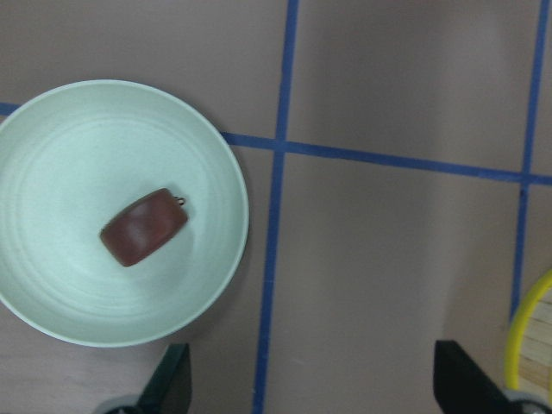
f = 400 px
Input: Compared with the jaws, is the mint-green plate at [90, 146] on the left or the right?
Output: left
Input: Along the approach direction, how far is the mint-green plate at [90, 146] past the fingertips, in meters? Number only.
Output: 0.164
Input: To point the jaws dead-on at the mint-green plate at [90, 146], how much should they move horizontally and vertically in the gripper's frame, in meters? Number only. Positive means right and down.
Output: [-0.160, -0.090]
